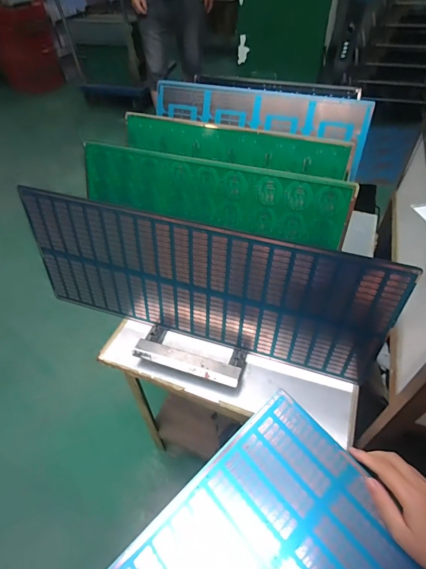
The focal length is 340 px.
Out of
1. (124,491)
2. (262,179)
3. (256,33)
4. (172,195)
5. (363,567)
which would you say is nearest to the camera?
(363,567)

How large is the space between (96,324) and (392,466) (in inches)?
40.96

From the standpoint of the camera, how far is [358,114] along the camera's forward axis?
0.63 m

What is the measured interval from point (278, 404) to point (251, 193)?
32.3cm

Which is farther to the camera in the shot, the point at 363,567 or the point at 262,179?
the point at 262,179

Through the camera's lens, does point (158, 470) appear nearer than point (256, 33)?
Yes

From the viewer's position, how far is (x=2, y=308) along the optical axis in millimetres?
1570

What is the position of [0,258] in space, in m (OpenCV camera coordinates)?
(-0.977, -0.122, 1.566)

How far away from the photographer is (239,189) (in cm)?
54.9

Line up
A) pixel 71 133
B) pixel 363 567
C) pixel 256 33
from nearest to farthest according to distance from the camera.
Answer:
pixel 363 567 < pixel 256 33 < pixel 71 133

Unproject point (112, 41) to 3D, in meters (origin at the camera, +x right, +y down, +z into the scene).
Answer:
(-0.690, -1.673, 2.323)

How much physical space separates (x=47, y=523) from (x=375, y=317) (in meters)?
0.95

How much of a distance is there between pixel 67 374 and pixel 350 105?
1082mm

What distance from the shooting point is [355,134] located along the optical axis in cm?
65.4

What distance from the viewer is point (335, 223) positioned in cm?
52.8

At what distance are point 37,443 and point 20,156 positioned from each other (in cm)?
192.4

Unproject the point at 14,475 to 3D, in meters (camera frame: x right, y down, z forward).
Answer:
(-0.531, 0.511, 0.919)

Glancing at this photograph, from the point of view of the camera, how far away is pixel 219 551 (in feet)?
1.33

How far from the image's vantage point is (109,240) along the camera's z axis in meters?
0.57

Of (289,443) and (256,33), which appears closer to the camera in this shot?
(289,443)

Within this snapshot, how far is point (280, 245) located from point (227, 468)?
0.983 feet

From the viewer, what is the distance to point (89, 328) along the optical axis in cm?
121.8

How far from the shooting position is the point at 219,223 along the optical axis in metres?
0.58
